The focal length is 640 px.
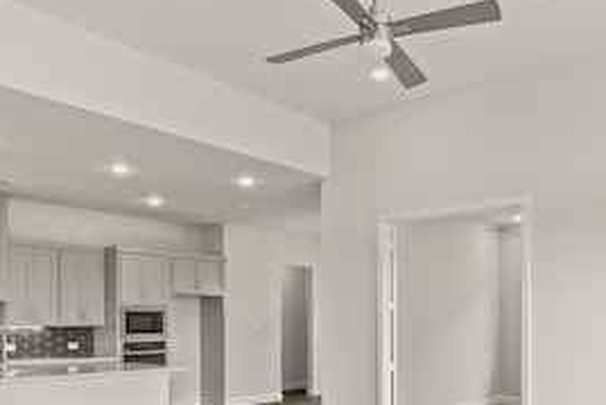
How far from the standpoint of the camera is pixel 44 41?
4.66m

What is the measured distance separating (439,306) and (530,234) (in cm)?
320

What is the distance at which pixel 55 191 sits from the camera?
7.87 meters

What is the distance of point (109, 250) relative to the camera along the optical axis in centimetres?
887

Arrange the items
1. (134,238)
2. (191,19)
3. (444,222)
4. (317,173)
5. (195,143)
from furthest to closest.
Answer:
(134,238) → (444,222) → (317,173) → (195,143) → (191,19)

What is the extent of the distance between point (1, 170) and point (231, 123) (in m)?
2.57

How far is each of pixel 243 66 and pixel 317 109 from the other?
119cm

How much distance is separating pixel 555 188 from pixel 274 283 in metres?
6.23

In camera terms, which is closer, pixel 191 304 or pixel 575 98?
pixel 575 98

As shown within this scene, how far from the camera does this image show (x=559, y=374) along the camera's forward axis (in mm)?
4668

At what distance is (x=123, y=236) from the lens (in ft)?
31.5

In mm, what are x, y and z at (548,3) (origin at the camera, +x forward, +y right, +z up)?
(4211, 1597, 1254)

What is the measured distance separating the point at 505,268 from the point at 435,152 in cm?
428

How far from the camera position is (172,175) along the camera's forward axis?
6824mm

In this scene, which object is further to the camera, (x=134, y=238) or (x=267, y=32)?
(x=134, y=238)

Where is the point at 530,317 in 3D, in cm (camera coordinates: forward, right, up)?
(489, 184, -93)

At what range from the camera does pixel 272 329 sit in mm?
10317

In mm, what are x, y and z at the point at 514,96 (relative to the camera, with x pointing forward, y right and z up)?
(5355, 1780, 862)

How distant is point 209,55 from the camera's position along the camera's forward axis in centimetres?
521

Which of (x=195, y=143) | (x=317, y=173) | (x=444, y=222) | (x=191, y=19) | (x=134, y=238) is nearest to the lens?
(x=191, y=19)

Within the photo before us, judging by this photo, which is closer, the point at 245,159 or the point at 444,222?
the point at 245,159

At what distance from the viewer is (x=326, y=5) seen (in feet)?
14.0

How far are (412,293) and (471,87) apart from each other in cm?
290
